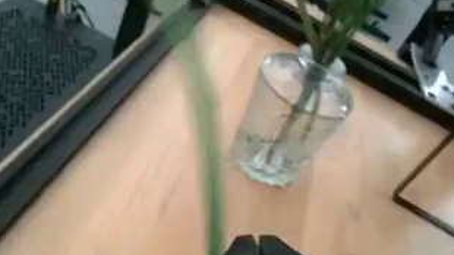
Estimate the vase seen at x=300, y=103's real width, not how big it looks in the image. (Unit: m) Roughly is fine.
Probably around 0.06 m.
